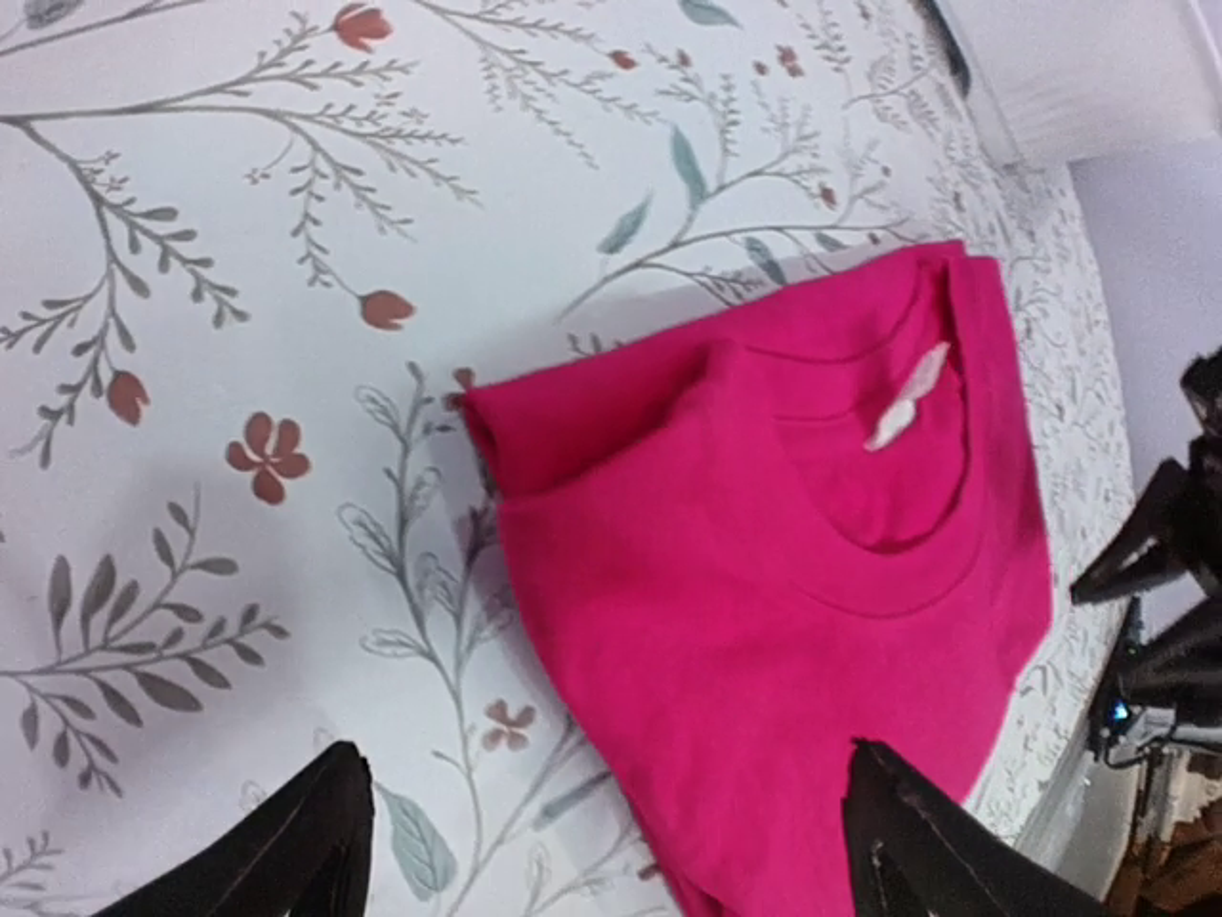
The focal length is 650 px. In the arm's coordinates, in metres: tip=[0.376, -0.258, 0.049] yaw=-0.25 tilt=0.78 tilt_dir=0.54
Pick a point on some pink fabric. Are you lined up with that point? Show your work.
Pink fabric: at (753, 591)
Where the gripper would land if lowered vertically: (476, 698)
Offset right in the image ≈ 0.062 m
Offset up in the image ≈ 0.022 m
Image right, in the arm's axes = (cos(yaw), sin(yaw)) = (cos(-0.25), sin(-0.25)) = (0.969, -0.247)
Image up, in the arm's axes = (-sin(yaw), cos(yaw)) = (0.247, 0.969)
Move = offset right * image right + offset up * image up = 0.062 * (0.969, -0.247) + 0.022 * (0.247, 0.969) = (0.066, 0.006) m
Goal = tip + move = (0.376, -0.258) + (0.066, 0.006) = (0.442, -0.252) m
Length of the move = sqrt(0.066^2 + 0.006^2) = 0.066 m
Lined up (within 0.02 m)? 0.066 >= 0.02, so no
